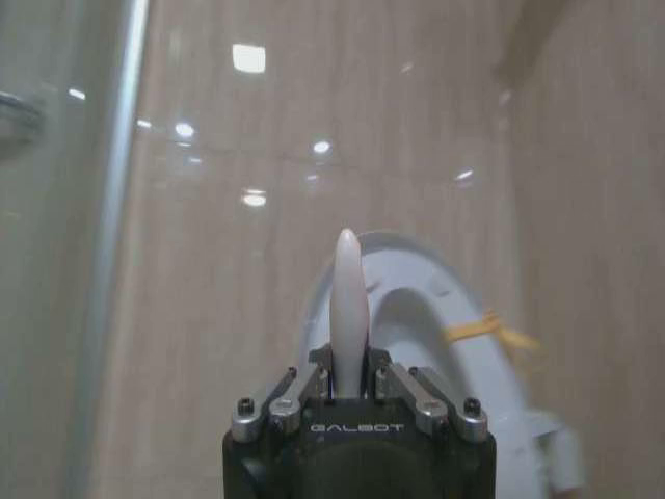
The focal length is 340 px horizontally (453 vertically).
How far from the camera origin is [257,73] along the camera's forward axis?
3.287 ft

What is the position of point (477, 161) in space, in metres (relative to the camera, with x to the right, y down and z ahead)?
(0.462, -0.222, 1.075)

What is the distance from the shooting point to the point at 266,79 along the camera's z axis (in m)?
1.005

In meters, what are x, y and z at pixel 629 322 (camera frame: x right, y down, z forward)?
(0.634, 0.111, 0.709)

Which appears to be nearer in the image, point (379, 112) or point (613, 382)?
point (613, 382)

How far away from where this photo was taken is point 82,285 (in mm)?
750

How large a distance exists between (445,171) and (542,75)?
13.41 inches

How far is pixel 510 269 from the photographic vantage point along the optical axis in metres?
0.996

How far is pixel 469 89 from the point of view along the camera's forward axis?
3.724ft

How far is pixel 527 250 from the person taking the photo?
39.85 inches

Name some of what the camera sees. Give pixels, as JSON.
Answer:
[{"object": "white brush handle", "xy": [349, 311]}]

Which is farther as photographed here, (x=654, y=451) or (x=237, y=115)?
(x=237, y=115)

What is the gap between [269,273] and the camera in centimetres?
88.5

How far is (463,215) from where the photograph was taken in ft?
3.342

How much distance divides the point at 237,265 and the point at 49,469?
47.0 cm

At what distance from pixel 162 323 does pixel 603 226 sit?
1063mm

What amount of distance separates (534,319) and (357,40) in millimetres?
849

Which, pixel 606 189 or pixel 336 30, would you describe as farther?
pixel 336 30
